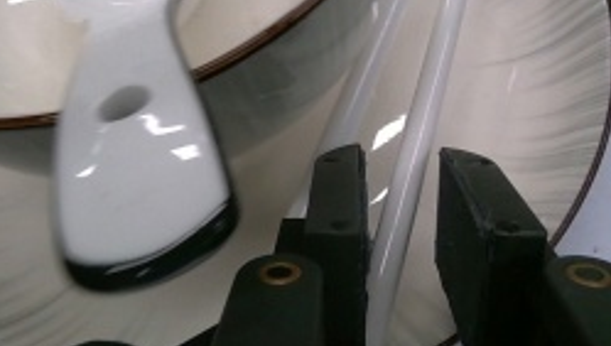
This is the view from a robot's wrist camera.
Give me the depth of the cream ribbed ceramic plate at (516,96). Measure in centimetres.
13 centimetres

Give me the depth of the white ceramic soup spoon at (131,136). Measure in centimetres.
7 centimetres

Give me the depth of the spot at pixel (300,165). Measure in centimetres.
14 centimetres

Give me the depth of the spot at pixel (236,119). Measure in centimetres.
10 centimetres

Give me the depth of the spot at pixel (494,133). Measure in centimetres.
13 centimetres

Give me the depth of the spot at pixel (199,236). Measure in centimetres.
6 centimetres

